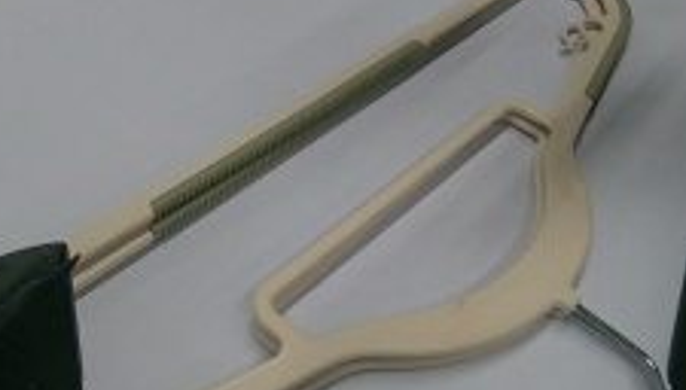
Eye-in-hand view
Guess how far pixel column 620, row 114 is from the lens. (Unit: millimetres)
300 millimetres.

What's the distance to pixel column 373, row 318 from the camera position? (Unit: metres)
0.212 metres.

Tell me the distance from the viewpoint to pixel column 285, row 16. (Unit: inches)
13.0 inches.

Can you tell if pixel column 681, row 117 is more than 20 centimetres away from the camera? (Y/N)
Y.

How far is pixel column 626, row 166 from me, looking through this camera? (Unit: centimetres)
27.5 centimetres.

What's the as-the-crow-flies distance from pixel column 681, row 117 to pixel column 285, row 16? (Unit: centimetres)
18.8 centimetres.

